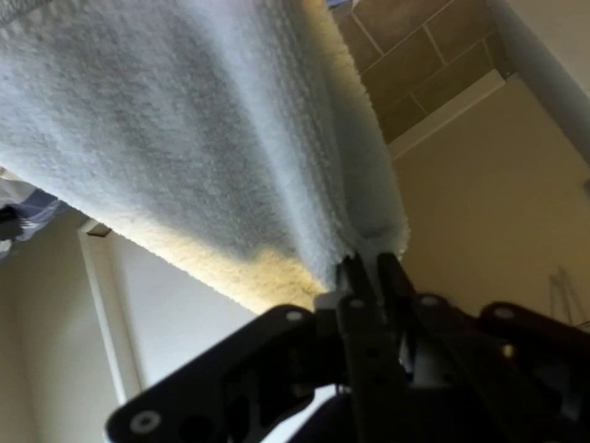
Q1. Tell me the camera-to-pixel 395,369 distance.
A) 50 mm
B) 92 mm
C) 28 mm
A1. B

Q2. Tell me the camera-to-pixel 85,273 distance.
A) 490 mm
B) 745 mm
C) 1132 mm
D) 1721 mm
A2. D

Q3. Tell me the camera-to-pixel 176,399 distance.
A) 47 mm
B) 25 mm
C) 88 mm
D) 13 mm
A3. C

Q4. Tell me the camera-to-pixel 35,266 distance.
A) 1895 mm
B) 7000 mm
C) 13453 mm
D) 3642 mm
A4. A

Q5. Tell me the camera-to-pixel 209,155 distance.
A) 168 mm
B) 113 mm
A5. A

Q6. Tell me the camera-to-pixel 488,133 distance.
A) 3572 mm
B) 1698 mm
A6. B

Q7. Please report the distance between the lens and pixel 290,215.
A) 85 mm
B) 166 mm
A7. B

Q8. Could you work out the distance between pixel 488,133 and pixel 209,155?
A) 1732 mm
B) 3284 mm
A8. A

